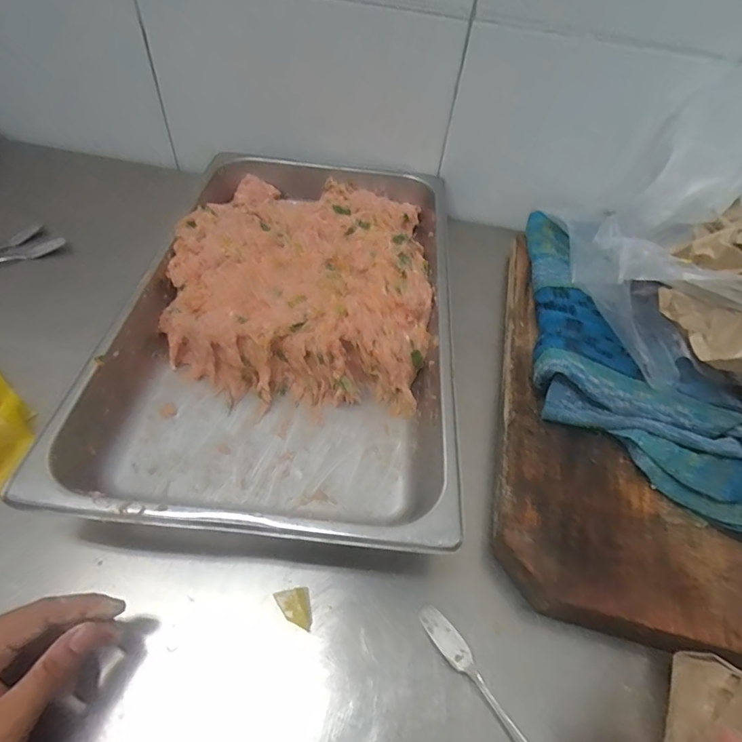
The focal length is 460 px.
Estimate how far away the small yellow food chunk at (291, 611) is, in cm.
33.6
